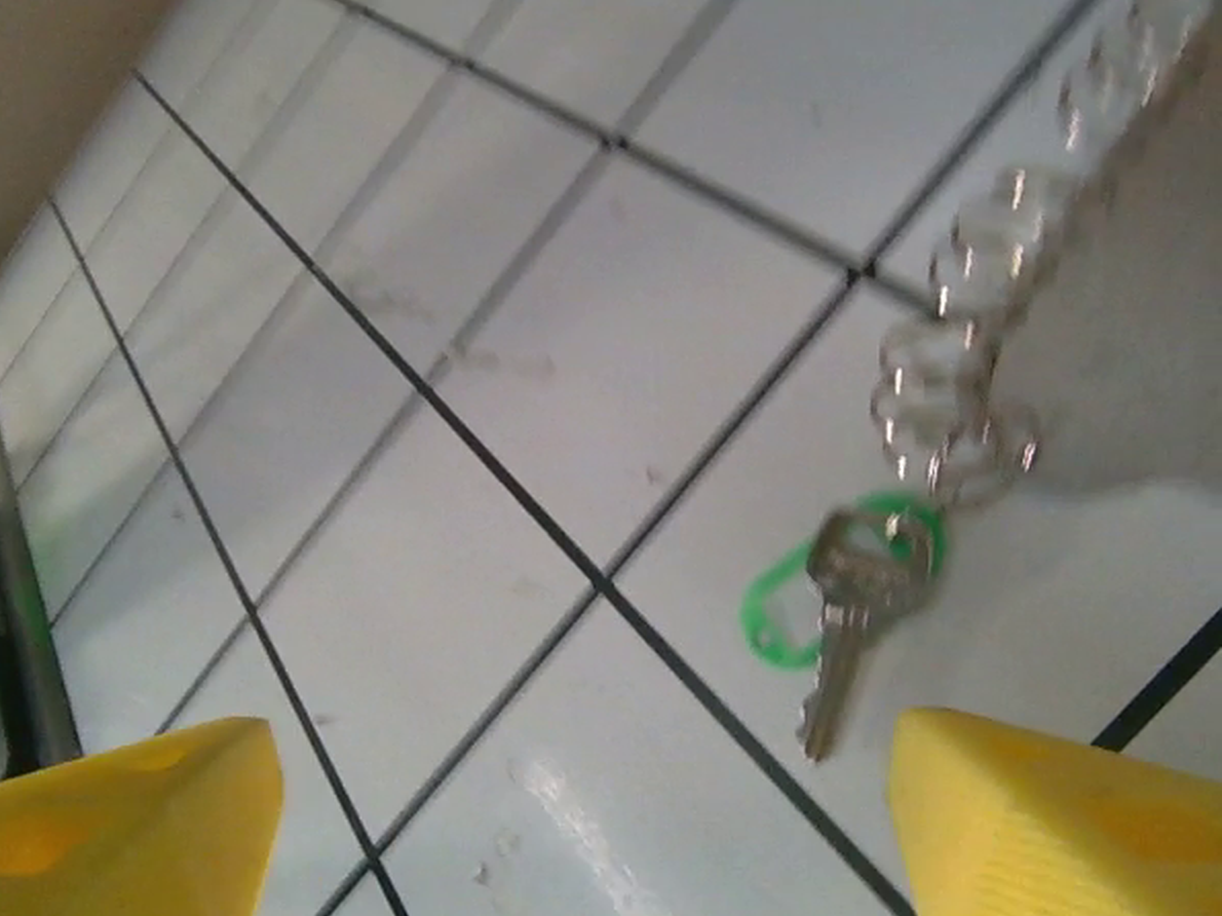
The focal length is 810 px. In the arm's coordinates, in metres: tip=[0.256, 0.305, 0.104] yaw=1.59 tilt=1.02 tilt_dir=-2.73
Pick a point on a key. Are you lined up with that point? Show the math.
Key: at (849, 611)
Spot straight below the gripper: (823, 789)
Gap right in the image ≈ 0.011 m
Gap up in the image ≈ 0.035 m
Image right, in the arm's axes = (cos(yaw), sin(yaw)) = (cos(1.59), sin(1.59)) = (-0.019, 1.000)
Image up, in the arm's axes = (-sin(yaw), cos(yaw)) = (-1.000, -0.019)
Move = gap right × image right + gap up × image up = 0.011 × (-0.019, 1.000) + 0.035 × (-1.000, -0.019) = (-0.035, 0.010) m
New position = tip + move = (0.256, 0.305) + (-0.035, 0.010) = (0.221, 0.315) m
Length of the move = √((-0.035)² + 0.010²) = 0.036 m
Lined up (within 0.02 m)? 0.036 ≥ 0.02, so no
